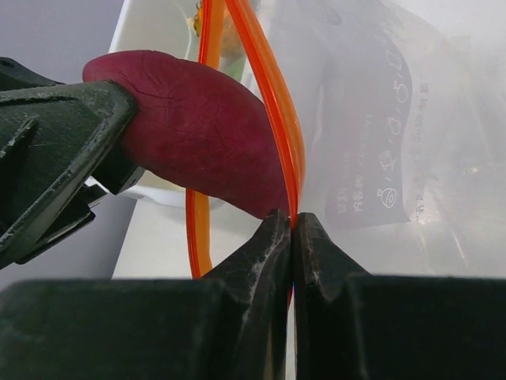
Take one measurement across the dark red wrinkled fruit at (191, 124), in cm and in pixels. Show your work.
Actual size ≈ 4.9 cm
Endpoints: (169, 180), (214, 69)
Size in the image = √((214 - 169)² + (180 - 69)²) = 120 px
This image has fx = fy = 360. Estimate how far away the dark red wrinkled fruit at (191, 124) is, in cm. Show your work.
Depth = focal length × actual size / size in the image = 360 × 4.9 / 120 = 14.7 cm
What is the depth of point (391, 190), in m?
0.380
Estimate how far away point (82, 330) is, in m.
0.031
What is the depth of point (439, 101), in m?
0.382
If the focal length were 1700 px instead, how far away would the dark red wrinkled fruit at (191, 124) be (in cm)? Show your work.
Depth = focal length × actual size / size in the image = 1700 × 4.9 / 120 = 69.4 cm
